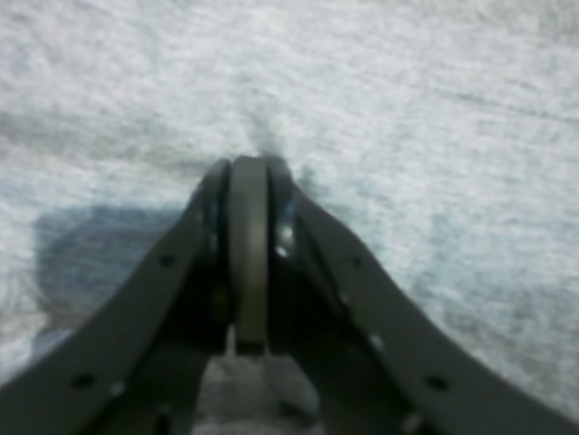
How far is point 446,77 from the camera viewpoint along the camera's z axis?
0.135m

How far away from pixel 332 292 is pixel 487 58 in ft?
0.323

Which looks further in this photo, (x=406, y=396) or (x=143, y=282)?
(x=143, y=282)

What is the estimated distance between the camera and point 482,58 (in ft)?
0.447

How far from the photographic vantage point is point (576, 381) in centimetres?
14.0

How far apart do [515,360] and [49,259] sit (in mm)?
135

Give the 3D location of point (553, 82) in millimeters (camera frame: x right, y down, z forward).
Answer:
(81, -41, 140)

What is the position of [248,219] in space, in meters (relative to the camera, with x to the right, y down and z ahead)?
(-0.008, 0.000, 0.093)

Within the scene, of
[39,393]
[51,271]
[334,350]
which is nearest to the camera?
[39,393]

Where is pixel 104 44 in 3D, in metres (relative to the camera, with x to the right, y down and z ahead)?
(-0.049, -0.046, 0.121)

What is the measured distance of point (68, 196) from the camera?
0.124 m

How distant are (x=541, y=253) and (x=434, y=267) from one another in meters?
0.037

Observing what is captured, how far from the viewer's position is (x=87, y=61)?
0.394 feet

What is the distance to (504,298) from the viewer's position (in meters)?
0.134

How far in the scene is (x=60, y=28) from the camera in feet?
0.391

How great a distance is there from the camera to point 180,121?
12.4 centimetres

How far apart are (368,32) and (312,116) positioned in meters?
0.030

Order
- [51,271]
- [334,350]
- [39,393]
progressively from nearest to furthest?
[39,393]
[334,350]
[51,271]

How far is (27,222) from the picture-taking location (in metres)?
0.122

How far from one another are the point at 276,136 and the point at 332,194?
2.2 centimetres

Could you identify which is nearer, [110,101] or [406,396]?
[406,396]

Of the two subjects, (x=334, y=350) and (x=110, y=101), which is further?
(x=110, y=101)

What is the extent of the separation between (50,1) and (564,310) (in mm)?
169
